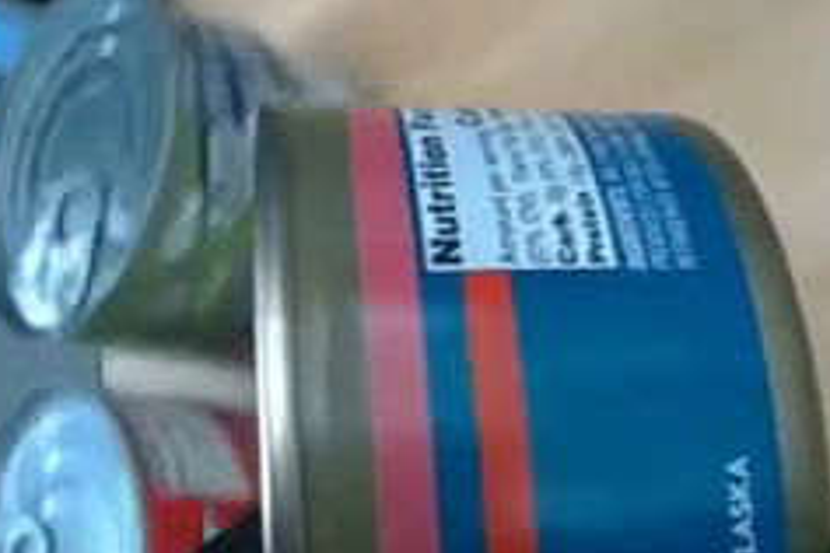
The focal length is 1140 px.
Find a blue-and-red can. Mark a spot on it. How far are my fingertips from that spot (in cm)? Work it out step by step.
Where the fingertips would meet: at (570, 527), depth ≈ 11.0 cm
Blue-and-red can: at (544, 509), depth ≈ 8.5 cm
Forward = object depth − fingertip depth = 8.5 − 11.0 = -2.5 cm
Right of the fingertips ≈ -0.4 cm
Down from the fingertips ≈ -0.6 cm
Distance = √(forward² + right² + down²) = √((-2.5)² + (-0.4)² + (-0.6)²) = 2.6 cm
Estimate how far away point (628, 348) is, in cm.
9.0
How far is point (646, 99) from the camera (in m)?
0.234
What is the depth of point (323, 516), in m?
0.083
